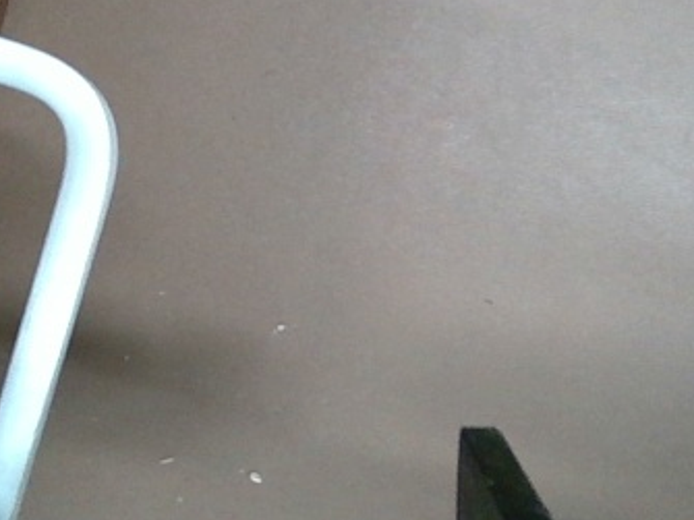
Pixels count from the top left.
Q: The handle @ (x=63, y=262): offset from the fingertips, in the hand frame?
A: 23mm left, then 50mm up, then 31mm back.
